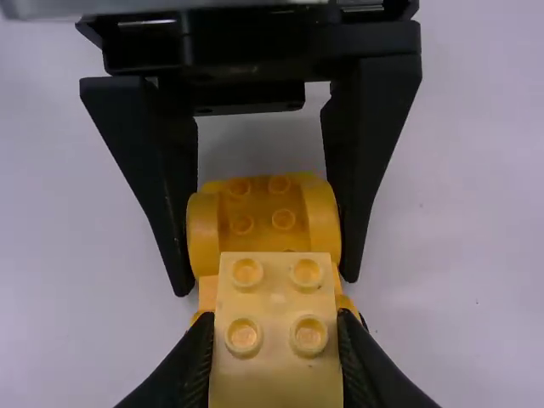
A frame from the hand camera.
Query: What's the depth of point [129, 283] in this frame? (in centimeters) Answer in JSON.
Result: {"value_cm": 14.3}
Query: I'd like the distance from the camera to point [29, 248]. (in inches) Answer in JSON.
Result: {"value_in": 6.0}
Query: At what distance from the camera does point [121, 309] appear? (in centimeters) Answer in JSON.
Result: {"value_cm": 13.7}
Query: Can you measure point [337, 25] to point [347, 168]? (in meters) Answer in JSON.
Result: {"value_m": 0.044}
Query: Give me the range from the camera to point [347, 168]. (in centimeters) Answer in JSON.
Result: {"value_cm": 11.3}
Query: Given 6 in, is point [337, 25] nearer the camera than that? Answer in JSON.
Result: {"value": true}
